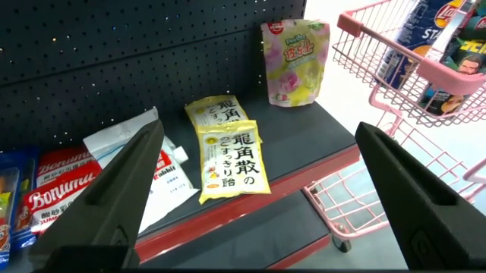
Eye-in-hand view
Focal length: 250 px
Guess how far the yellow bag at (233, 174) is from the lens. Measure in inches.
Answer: 18.6 in
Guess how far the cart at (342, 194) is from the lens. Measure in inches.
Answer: 41.1 in
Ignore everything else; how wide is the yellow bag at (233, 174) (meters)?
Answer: 0.122 m
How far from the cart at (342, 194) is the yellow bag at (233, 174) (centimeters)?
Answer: 73.8 cm
